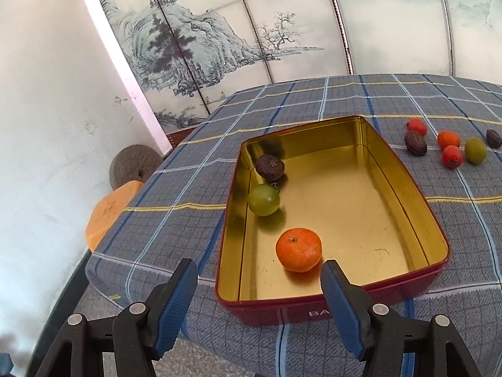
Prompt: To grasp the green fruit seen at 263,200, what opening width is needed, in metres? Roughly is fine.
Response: About 0.04 m across.

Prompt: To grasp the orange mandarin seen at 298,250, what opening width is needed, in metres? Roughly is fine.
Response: About 0.04 m across.

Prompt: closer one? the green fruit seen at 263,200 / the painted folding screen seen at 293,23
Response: The green fruit, I think.

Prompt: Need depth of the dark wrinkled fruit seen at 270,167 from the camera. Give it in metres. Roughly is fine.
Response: I'd estimate 0.30 m.

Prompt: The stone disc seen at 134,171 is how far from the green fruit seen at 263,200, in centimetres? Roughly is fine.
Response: I get 153 cm.

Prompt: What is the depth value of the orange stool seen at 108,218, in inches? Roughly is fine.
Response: Around 29 in.

